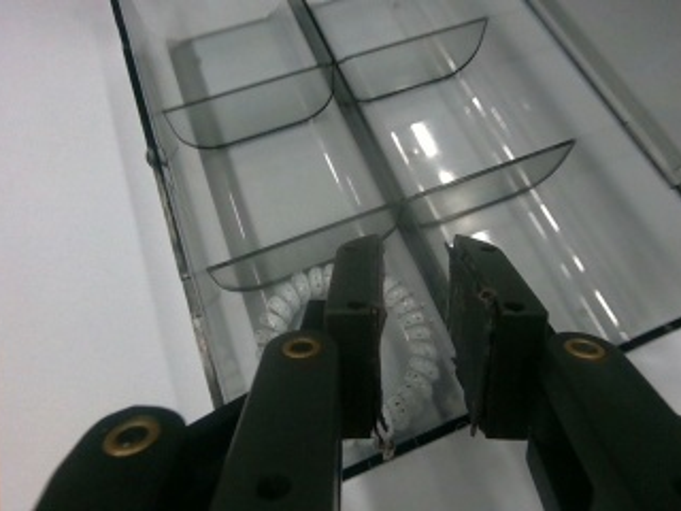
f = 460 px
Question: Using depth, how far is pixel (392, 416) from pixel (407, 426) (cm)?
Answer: 1.1 centimeters

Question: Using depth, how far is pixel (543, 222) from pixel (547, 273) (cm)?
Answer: 1.9 centimeters

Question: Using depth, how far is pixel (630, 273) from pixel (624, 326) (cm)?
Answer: 2.0 centimeters

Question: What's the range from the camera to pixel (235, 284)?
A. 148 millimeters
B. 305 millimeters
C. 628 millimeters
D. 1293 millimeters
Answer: A

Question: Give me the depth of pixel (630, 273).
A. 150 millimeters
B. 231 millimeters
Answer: A

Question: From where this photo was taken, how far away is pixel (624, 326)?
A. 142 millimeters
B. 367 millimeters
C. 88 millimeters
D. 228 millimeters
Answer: A

